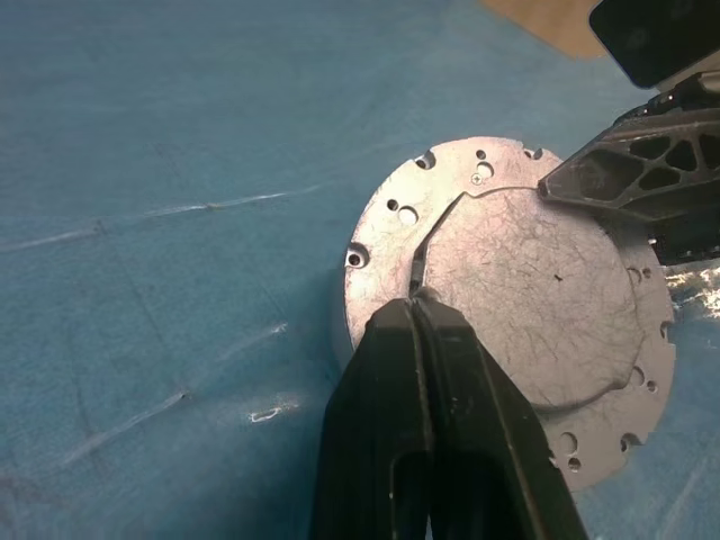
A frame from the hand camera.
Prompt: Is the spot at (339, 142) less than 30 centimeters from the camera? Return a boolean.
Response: true

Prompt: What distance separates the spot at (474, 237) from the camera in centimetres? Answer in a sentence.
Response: The camera depth at the spot at (474, 237) is 11.6 centimeters.

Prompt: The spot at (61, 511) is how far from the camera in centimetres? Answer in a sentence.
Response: The camera depth at the spot at (61, 511) is 9.0 centimeters.

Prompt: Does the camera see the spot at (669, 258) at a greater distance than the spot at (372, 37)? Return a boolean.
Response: false

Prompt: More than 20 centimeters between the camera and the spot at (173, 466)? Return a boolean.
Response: false

